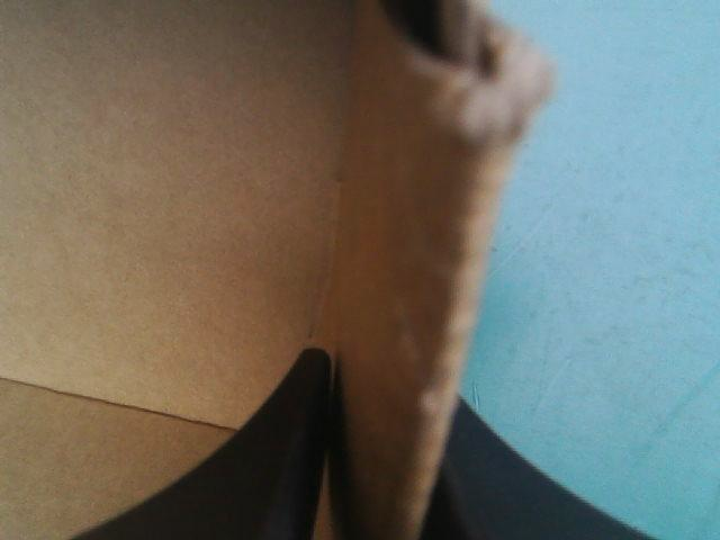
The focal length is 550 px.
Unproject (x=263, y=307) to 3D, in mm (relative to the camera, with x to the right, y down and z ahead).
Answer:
(-36, 24, 211)

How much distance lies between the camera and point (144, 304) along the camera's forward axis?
8.53 inches

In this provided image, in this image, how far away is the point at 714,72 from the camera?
192mm

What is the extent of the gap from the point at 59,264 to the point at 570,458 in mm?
207

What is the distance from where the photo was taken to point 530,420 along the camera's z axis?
20.5 cm

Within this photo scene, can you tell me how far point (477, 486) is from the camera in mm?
71

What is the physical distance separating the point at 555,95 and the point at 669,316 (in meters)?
0.09

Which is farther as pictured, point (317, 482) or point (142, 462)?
point (142, 462)

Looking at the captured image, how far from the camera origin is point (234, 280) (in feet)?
0.70

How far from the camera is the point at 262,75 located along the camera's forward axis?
205 mm

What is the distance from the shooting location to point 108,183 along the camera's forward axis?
8.49 inches

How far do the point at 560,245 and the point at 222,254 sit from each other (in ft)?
0.41

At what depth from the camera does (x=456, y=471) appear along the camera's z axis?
75mm

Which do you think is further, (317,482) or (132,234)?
(132,234)

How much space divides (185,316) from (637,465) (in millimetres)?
176

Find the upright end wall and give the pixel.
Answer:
(394, 282)

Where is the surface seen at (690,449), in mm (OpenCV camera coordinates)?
(118, 73, 200)
